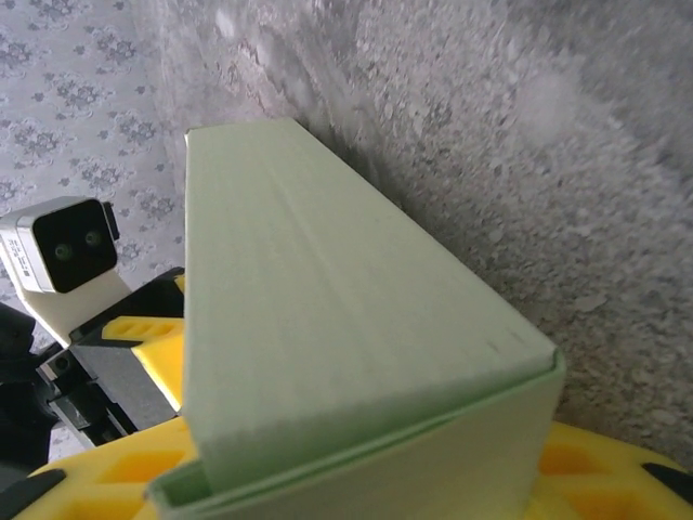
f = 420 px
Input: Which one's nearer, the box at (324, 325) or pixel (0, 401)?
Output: The box at (324, 325)
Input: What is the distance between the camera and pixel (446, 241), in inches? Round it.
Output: 4 inches
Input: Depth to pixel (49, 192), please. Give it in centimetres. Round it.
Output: 59 centimetres
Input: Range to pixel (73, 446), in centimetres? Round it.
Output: 62 centimetres
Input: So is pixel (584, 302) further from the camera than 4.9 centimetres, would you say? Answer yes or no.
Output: Yes
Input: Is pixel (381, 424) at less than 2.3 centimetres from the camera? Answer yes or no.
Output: No
